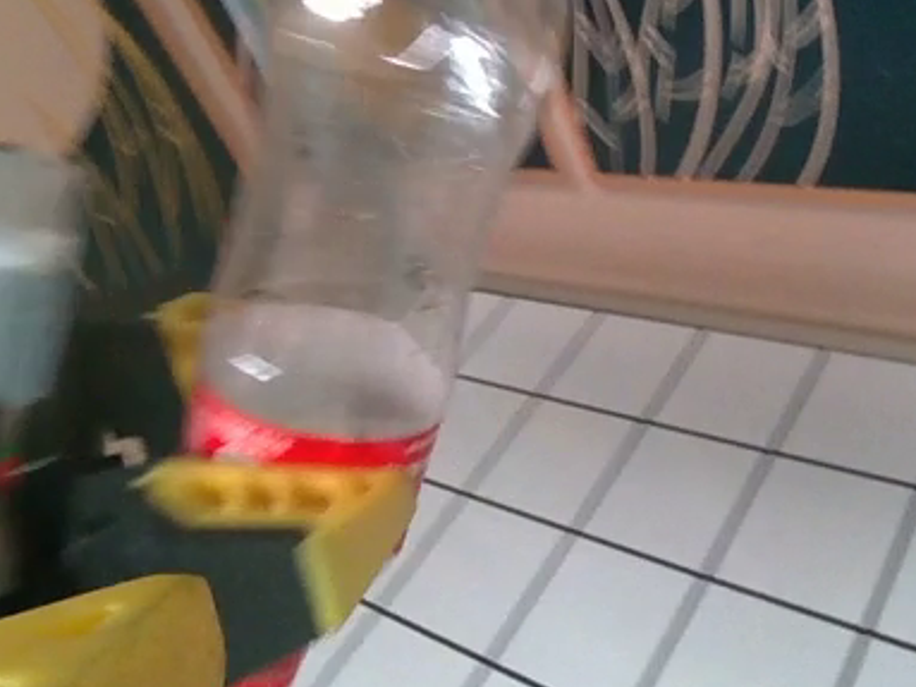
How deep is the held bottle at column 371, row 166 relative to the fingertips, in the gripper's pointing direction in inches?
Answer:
5.1 in
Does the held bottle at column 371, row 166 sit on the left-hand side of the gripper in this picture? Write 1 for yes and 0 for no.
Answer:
1
